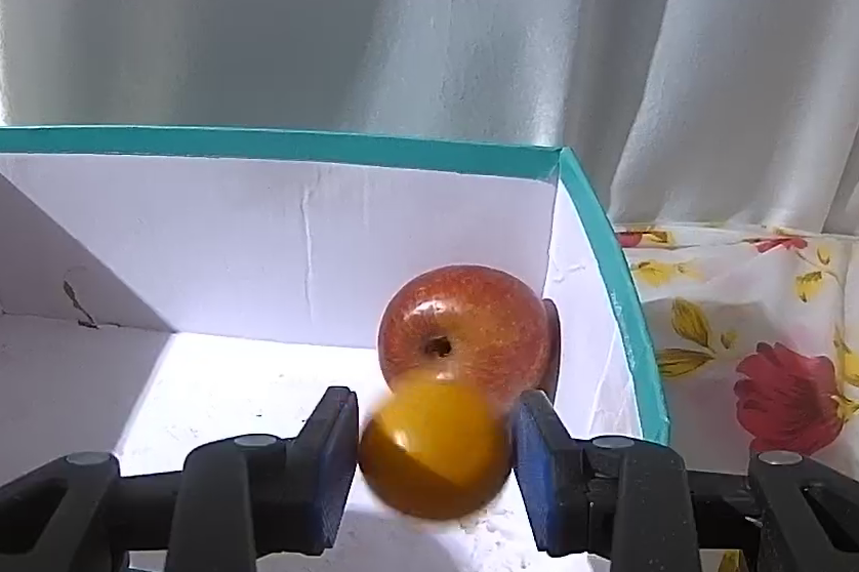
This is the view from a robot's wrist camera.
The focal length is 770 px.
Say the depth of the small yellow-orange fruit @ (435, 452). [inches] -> 4.7 inches
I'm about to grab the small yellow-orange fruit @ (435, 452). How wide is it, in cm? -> 2.4 centimeters
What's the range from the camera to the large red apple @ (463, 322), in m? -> 0.284 meters
